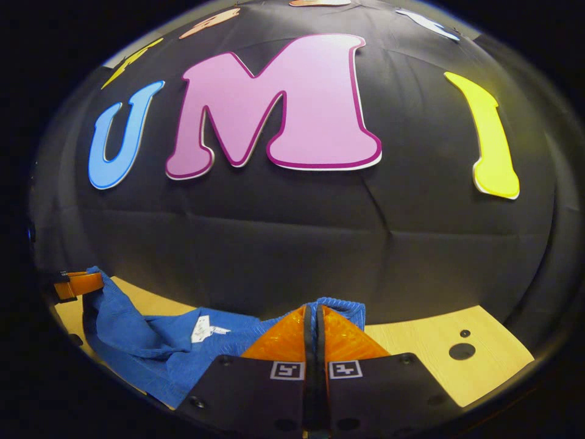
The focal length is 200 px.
Roughly how much farther back than the point at (x=235, y=111) is the point at (x=169, y=236) in centimetres?
=> 8.5
Is the point at (x=209, y=178) out past 10 centimeters from the camera? (yes/no)
=> yes
Along the viewing direction, how far away is the point at (x=453, y=294) in centimetres?
=> 25.7
Report the depth value at the point at (x=362, y=136). Measure in centimetres.
=> 22.1
